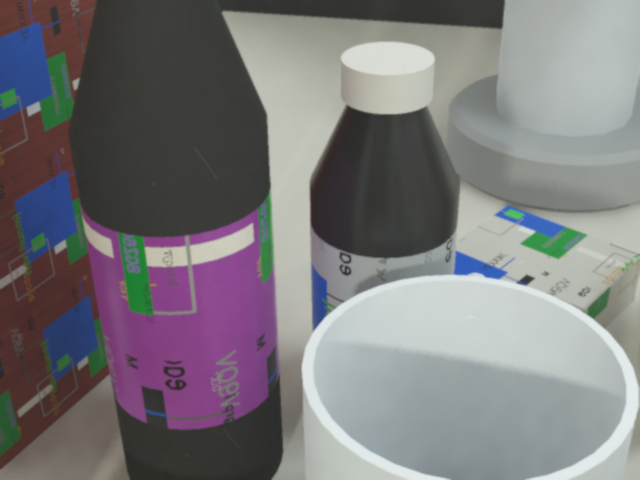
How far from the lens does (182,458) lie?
31.0 cm

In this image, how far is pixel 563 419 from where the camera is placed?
0.29 metres

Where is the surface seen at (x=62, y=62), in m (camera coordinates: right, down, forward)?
(-0.090, -0.062, 0.317)

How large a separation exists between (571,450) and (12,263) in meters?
0.20

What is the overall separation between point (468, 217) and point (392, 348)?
0.22 m

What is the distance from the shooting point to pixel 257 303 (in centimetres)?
29.2

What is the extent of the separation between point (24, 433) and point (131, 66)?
17.0cm

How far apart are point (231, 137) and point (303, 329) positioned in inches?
6.77

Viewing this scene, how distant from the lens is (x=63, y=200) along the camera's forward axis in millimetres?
335

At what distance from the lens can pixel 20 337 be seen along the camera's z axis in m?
0.33

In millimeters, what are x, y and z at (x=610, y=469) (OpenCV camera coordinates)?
(72, 57, 224)

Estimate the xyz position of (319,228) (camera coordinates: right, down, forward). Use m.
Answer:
(0.000, -0.004, 0.310)

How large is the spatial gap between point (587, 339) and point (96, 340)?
0.663 ft

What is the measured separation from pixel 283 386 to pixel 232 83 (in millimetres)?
162

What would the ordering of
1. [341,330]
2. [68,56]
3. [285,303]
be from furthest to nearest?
[285,303]
[68,56]
[341,330]

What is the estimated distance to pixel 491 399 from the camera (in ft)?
1.00

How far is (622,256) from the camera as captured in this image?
41.4 cm

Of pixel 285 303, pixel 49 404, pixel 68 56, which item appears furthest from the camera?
pixel 285 303

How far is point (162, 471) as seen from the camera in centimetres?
31.5

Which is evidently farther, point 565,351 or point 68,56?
point 68,56

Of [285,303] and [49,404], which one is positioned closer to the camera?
[49,404]

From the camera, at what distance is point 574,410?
280 millimetres

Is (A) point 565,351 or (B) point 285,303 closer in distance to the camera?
(A) point 565,351
